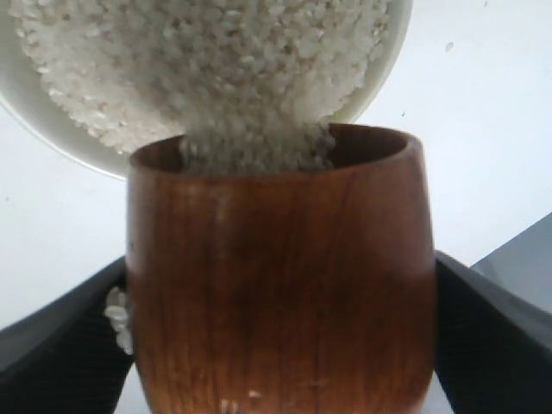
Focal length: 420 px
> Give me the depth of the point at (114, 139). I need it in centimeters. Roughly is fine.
around 14 centimeters
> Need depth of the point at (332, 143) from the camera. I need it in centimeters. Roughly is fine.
around 12 centimeters
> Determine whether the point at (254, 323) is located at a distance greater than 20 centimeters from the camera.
no
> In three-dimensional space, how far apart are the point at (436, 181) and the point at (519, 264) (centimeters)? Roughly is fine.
around 38 centimeters
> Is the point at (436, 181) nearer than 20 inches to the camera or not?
yes
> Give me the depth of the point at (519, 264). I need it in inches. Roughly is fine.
around 22 inches
